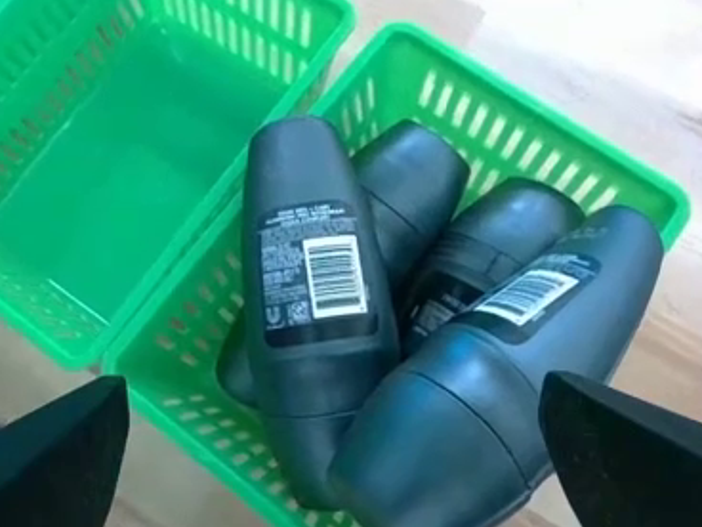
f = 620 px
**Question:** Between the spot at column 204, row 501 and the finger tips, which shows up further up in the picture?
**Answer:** the finger tips

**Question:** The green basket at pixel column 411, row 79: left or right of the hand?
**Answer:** right

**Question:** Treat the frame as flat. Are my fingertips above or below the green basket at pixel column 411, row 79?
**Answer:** below

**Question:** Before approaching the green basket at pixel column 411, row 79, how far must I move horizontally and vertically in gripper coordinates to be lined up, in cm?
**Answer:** right by 3.0, then up by 5.3

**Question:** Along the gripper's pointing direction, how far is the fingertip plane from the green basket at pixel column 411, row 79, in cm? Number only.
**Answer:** 13.2

